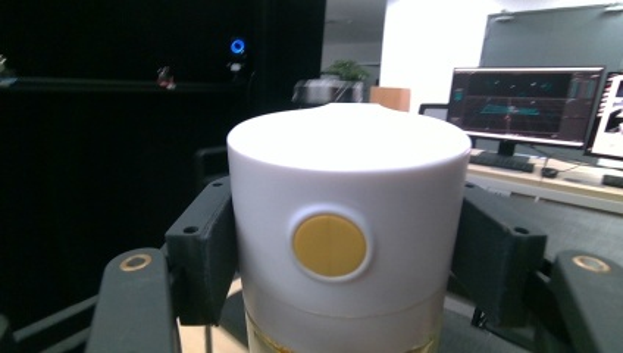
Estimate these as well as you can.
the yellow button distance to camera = 6.8cm
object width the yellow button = 1.6cm
